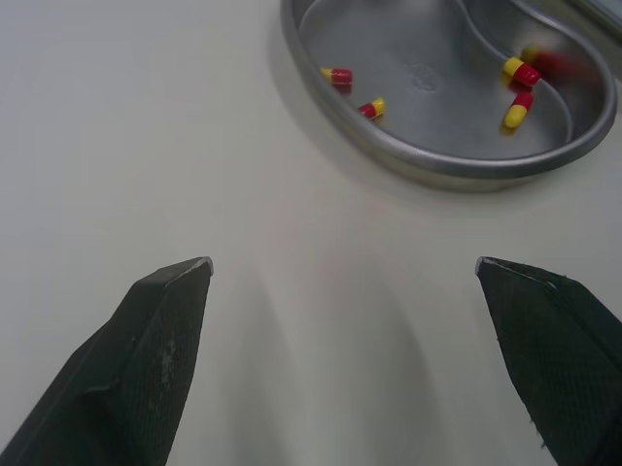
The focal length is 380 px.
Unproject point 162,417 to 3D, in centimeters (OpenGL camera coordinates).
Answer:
(-2.7, -3.3, -6.8)

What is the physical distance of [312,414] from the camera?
0.114 m

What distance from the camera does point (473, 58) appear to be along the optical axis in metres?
0.181

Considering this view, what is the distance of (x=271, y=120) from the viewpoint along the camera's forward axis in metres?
0.166

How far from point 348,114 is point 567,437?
4.63 inches

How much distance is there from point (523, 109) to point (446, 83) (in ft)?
0.117

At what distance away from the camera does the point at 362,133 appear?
0.143 metres

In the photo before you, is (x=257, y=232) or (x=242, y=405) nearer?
(x=242, y=405)

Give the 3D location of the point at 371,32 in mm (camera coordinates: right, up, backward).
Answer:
(29, 103, -196)

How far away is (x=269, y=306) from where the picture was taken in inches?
5.07

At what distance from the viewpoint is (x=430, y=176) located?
0.139 meters

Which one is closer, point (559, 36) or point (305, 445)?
point (305, 445)

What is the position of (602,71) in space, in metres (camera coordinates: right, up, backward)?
(0.113, 0.064, -0.150)

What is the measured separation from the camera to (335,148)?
15.9 centimetres

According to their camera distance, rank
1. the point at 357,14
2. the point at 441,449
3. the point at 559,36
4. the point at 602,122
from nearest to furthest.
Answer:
1. the point at 441,449
2. the point at 602,122
3. the point at 559,36
4. the point at 357,14

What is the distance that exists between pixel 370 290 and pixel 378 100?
0.087 m

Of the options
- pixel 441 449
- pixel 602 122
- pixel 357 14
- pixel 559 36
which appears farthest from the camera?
pixel 357 14

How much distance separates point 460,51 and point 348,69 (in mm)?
55

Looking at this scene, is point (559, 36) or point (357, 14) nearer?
point (559, 36)

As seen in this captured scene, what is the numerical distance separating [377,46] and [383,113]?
4.5cm

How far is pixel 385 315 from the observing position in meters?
0.127

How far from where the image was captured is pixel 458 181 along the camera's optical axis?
138 millimetres
